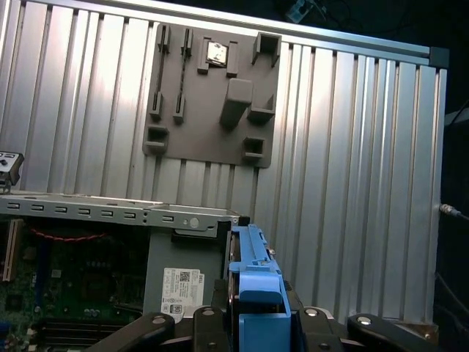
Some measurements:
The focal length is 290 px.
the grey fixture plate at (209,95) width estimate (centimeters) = 20.0
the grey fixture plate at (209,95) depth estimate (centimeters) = 46.9
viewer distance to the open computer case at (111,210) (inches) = 11.2
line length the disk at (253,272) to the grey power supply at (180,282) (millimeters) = 203
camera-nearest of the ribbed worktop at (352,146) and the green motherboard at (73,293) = green motherboard
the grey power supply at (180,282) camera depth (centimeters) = 30.3
